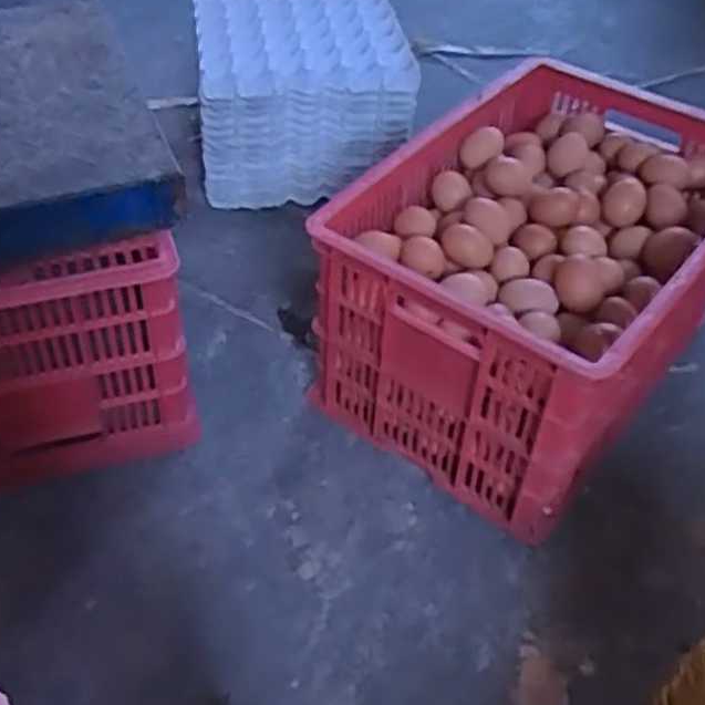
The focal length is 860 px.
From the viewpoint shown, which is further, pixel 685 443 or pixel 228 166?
pixel 228 166

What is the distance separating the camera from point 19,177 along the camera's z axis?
2.464 feet

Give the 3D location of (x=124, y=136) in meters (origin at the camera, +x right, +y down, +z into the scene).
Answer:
(-0.211, -0.200, 0.768)

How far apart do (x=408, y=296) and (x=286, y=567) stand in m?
0.30

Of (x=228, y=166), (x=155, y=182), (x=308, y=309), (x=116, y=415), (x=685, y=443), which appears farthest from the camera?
(x=228, y=166)

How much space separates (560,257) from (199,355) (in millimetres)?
464

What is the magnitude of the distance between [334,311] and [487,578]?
0.995 ft

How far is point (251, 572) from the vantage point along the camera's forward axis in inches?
33.87

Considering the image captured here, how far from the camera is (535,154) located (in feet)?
3.36

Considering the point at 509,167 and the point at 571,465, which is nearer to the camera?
the point at 571,465

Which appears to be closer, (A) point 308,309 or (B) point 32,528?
(B) point 32,528

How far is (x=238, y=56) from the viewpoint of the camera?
118.4cm

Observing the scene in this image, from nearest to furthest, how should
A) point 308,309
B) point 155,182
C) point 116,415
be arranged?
1. point 155,182
2. point 116,415
3. point 308,309

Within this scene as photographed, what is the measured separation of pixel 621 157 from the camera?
1.00 m

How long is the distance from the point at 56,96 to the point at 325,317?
36.6cm

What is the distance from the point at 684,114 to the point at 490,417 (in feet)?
1.54

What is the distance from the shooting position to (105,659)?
782 millimetres

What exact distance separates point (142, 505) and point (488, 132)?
0.57 metres

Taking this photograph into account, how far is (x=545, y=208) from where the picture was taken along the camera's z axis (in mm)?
937

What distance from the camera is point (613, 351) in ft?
2.38

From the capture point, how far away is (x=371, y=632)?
2.708ft

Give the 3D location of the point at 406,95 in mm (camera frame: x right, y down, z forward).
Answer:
(73, -348, 1155)

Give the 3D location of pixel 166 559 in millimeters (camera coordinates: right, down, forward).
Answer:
(-186, 206, 857)
